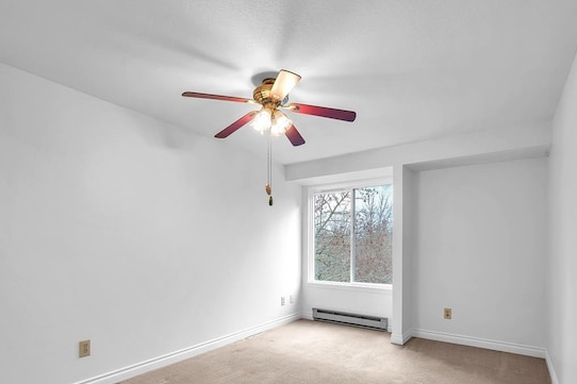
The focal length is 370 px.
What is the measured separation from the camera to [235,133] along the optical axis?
390cm

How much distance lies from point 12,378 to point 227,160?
2592 mm

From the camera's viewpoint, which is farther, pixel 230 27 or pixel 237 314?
pixel 237 314

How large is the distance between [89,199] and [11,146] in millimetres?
618

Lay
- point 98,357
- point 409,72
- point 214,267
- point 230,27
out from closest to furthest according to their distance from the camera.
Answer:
point 230,27, point 409,72, point 98,357, point 214,267

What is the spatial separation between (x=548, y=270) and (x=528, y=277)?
0.29 meters

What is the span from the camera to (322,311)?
199 inches

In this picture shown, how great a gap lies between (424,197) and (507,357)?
1822 mm

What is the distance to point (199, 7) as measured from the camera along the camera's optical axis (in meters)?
1.84

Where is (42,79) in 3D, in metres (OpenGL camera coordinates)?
(-1.74, 0.80, -2.74)

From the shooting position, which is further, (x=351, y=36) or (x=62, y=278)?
(x=62, y=278)

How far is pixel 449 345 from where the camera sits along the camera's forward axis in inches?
153

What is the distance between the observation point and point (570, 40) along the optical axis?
1.93m

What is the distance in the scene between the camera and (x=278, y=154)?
15.2ft

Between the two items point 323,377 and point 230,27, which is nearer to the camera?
point 230,27

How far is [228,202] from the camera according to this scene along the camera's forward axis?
13.8 feet

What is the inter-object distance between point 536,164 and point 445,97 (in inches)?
63.3

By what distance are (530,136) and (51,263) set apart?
4.04 m

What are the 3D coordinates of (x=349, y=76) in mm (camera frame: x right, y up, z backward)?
(414, 779, -2470)

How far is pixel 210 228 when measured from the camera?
3.98m

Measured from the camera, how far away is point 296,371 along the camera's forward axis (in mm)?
3213

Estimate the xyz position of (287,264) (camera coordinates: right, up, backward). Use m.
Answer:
(0.00, -1.00, -5.11)

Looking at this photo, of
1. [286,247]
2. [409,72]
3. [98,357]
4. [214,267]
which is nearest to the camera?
[409,72]
